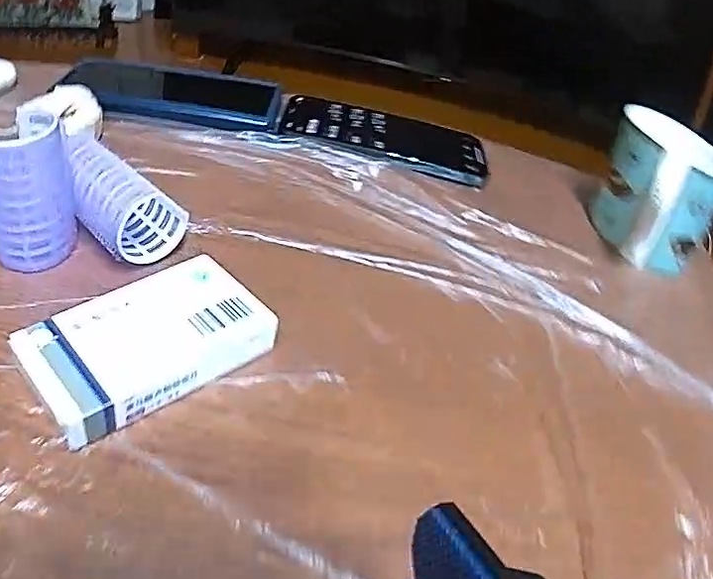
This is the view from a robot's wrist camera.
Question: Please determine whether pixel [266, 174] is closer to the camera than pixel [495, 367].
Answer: No.

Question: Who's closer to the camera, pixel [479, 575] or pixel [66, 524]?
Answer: Pixel [479, 575].

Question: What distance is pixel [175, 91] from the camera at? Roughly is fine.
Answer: ~16 inches.

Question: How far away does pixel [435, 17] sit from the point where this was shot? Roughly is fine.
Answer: ~48 inches.

